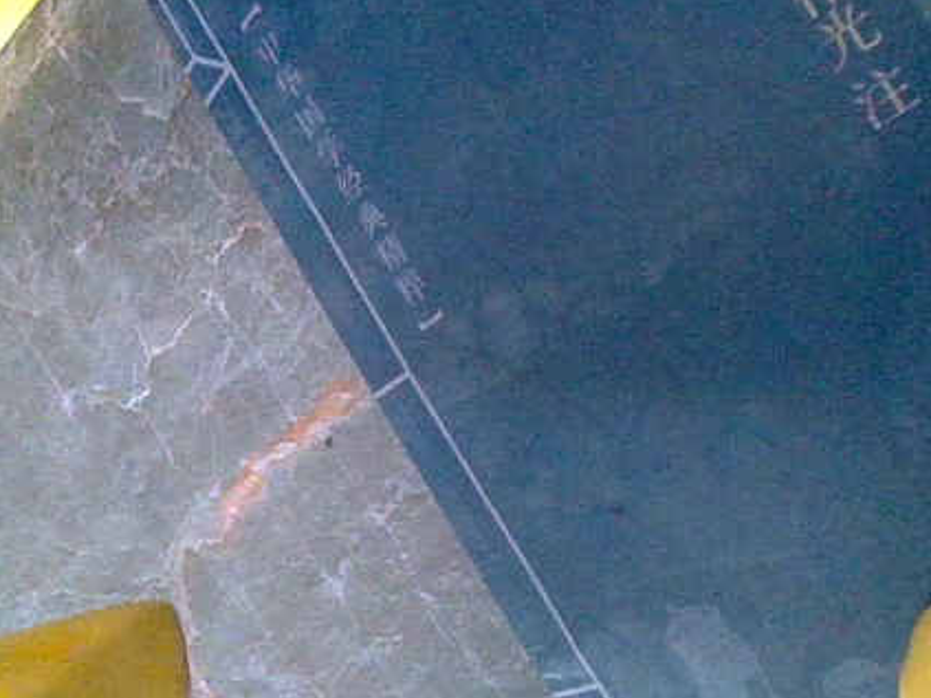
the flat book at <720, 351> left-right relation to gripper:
Right.
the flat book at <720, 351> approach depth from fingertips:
0.02 meters.
